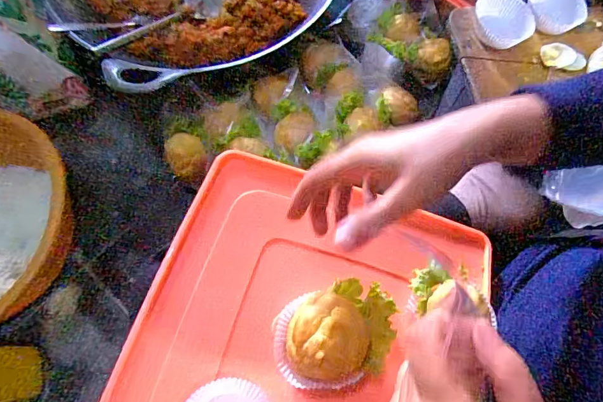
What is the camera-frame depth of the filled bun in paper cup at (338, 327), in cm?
32.5
